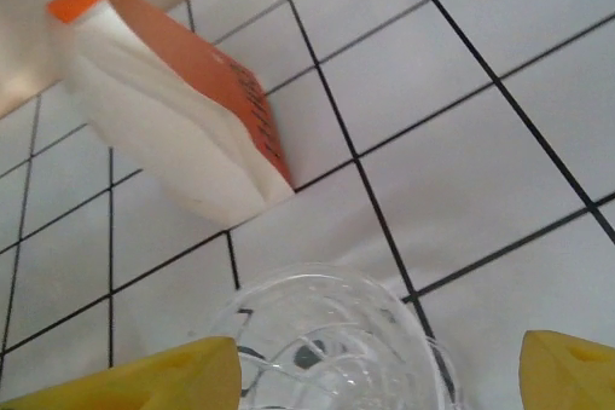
Measure the sideways offset of the filter pack seen at x=174, y=136 from the jaws. Tell me briefly. That's 0.111 metres left.
Along the gripper's forward direction, how far do the fingertips have left to the filter pack seen at x=174, y=136? Tell me briefly. About 0.182 metres.
